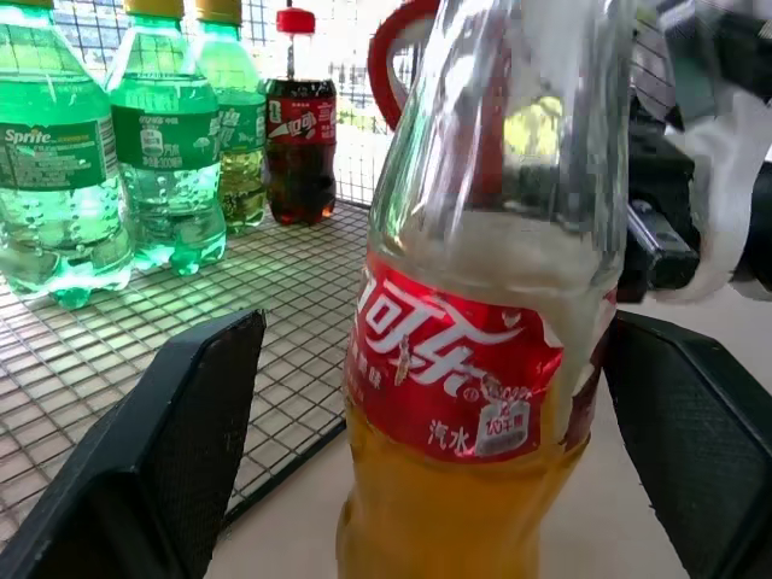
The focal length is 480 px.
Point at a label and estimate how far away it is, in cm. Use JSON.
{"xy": [449, 373], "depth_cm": 8.0}
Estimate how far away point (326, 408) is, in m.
0.195
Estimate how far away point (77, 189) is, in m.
0.229
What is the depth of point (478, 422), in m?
0.082
